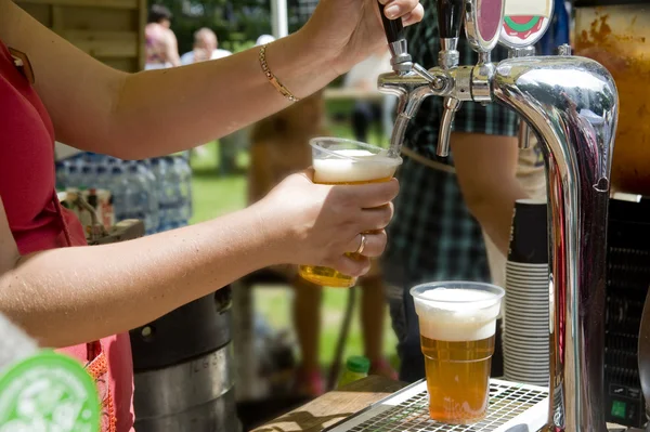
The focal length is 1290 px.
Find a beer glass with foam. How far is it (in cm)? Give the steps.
Location: (346, 172)
Endpoints: (323, 285), (355, 141)
Span in pixels = sqrt((355 - 323)^2 + (285 - 141)^2) = 148 px
True span ≈ 12.4 cm
Depth = focal length * true span / span in pixels = 1290 * 12.4 / 148 = 108.1 cm
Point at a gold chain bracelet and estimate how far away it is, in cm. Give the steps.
Location: (273, 78)
Endpoints: (260, 48), (291, 101)
Span in pixels = sqrt((291 - 260)^2 + (101 - 48)^2) = 61 px
True span ≈ 6.3 cm
Depth = focal length * true span / span in pixels = 1290 * 6.3 / 61 = 133.2 cm
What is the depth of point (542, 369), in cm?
123.9
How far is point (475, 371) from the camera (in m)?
1.115
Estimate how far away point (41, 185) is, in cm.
111.4
